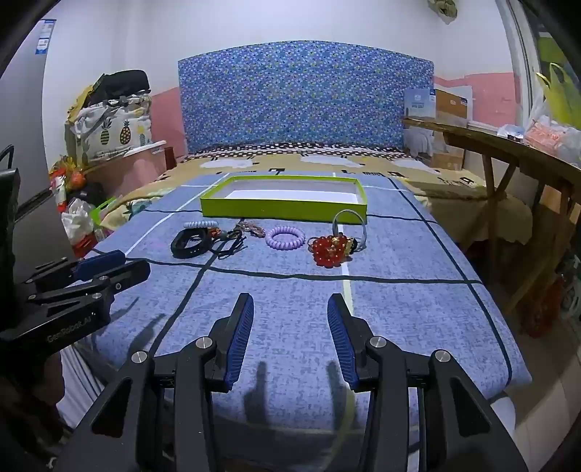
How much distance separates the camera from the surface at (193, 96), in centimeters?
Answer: 131.5 centimeters
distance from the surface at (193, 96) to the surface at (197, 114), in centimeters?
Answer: 15.7 centimeters
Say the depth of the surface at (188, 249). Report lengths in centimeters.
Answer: 26.4 centimeters
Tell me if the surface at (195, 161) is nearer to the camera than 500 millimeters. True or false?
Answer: false
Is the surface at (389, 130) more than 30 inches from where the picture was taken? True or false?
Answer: true
